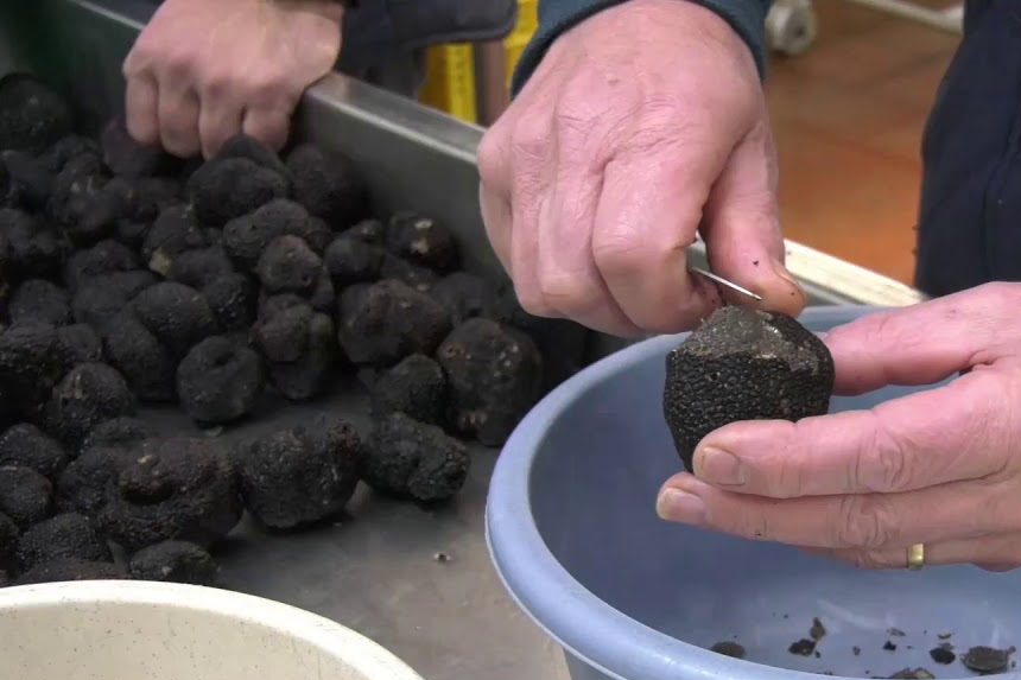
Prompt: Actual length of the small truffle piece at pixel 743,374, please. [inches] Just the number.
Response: 2.2

